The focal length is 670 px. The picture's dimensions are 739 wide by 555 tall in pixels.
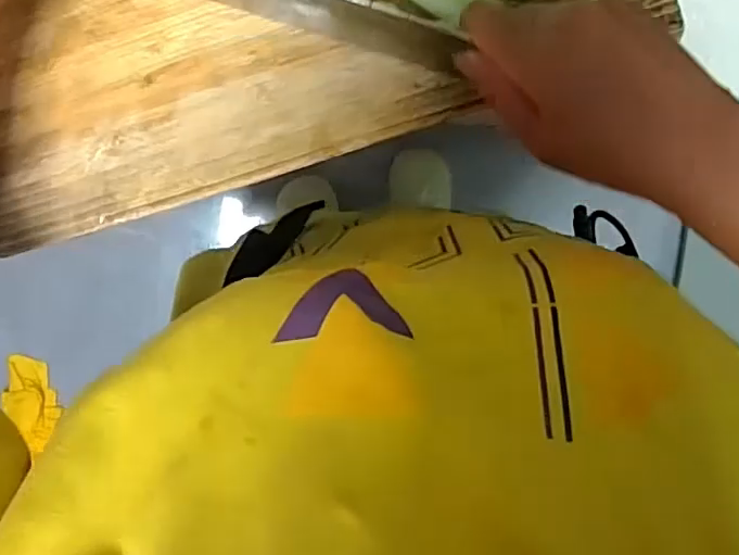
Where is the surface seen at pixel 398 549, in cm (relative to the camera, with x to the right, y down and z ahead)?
(1.2, 7.7, 18.0)

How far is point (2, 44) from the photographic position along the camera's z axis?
315 millimetres

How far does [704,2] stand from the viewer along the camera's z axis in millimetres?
379

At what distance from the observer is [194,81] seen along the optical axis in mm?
337

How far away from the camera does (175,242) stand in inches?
48.50

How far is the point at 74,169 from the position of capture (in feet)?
1.11

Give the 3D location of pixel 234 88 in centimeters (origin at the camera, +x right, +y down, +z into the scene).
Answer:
(-7.1, -10.0, 33.9)

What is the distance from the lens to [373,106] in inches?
13.77

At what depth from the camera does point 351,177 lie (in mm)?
1383

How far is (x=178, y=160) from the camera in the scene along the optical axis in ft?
1.13

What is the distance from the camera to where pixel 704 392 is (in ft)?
0.73

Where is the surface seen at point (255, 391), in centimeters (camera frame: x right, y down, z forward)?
(-3.7, 3.8, 22.0)
